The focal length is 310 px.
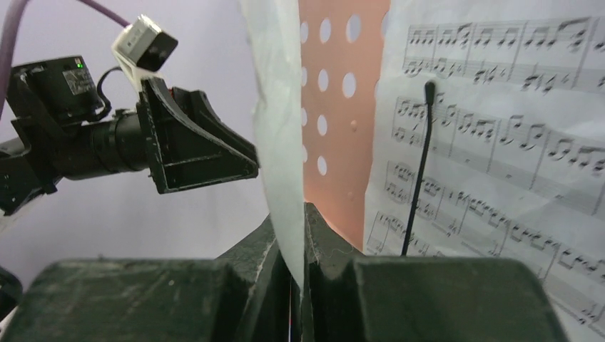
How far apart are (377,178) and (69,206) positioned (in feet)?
2.19

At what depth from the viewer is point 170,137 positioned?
0.27 meters

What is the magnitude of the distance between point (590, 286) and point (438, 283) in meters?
0.13

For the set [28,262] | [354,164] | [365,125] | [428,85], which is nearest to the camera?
[428,85]

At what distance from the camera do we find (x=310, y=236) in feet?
0.32

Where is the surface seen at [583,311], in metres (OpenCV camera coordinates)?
(0.110, 0.055, 0.119)

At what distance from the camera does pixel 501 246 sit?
0.15 metres

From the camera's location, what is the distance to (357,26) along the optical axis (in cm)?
23.4

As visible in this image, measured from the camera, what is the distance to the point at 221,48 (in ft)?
2.30

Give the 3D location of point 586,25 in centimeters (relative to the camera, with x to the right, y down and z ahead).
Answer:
(10.5, -5.3, 11.3)

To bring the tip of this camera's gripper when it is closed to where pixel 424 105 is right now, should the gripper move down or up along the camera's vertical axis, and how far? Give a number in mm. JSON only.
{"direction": "up", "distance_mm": 58}

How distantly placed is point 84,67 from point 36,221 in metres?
0.49

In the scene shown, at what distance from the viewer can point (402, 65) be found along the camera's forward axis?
0.647ft

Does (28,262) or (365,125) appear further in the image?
(28,262)

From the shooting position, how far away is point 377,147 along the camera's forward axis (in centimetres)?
23.0

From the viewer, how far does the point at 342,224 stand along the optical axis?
11.92 inches

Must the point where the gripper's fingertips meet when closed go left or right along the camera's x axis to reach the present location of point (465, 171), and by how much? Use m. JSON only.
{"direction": "right", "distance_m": 0.092}

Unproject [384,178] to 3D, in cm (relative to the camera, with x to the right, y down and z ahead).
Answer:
(6.1, 0.6, 22.5)

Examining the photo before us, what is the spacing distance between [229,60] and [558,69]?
0.69m

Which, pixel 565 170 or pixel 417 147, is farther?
pixel 417 147

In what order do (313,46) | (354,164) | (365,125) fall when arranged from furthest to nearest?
1. (313,46)
2. (354,164)
3. (365,125)

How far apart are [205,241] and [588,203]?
80.5cm

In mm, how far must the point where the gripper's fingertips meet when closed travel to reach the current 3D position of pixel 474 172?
96

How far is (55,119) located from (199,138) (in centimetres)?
14.0

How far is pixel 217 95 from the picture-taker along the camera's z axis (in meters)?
0.73

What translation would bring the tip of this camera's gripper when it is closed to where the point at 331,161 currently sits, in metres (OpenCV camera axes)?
(0.033, -0.027, 0.150)

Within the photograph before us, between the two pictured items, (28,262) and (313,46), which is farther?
(28,262)
